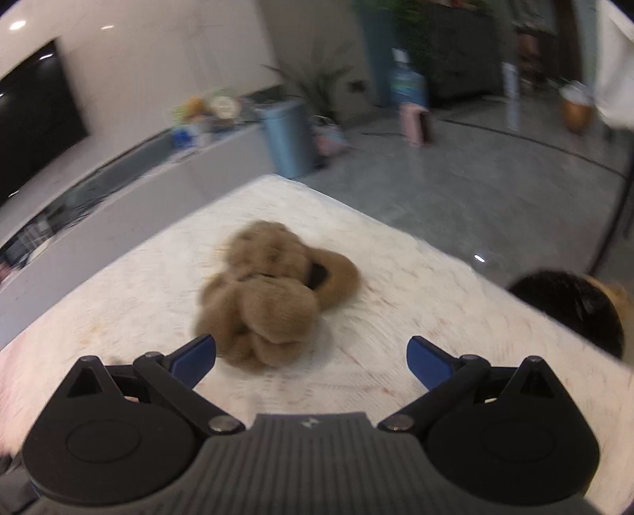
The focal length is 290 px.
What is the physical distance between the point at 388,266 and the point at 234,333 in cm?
13.2

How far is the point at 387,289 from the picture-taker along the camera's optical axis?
0.215m

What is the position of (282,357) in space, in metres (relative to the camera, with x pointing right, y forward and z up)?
(-0.019, 0.170, -0.053)

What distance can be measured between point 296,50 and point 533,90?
9.602 feet

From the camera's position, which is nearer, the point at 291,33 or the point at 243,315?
the point at 243,315

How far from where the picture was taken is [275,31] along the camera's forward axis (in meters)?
1.461

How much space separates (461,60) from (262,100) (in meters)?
1.758

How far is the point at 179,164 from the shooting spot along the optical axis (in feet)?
4.522

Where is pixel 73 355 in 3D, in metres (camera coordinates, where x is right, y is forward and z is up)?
(-0.275, 0.245, -0.101)

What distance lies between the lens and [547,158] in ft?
3.758

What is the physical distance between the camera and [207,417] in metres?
0.057

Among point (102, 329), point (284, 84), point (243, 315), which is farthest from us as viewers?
point (284, 84)

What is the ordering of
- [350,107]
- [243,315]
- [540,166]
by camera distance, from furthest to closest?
[350,107] > [540,166] > [243,315]

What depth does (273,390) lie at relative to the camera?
173 mm

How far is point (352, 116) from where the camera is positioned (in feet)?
6.743

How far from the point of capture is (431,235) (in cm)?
91.1

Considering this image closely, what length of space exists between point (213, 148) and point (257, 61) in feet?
2.258

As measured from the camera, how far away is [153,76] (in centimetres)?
125.1

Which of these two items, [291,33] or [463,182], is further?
[291,33]

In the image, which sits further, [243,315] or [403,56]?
[403,56]

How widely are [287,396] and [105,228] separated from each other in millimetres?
1596

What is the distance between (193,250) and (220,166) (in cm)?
132.6

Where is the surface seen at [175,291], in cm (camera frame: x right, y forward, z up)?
(-14.4, 28.4, -2.5)
